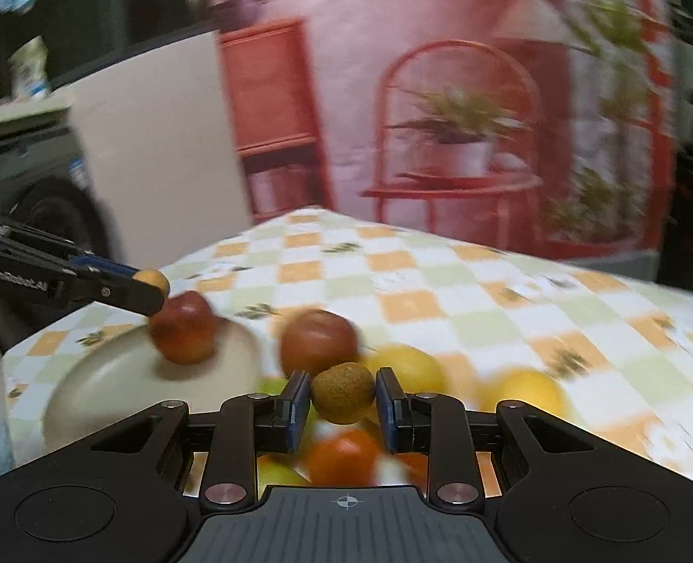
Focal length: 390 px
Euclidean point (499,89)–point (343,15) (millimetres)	404
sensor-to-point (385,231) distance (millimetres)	575
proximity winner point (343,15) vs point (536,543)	point (536,543)
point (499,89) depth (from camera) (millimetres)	818
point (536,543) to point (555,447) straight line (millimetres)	37
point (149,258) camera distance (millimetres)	1309
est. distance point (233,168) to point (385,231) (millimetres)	793
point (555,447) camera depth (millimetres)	72
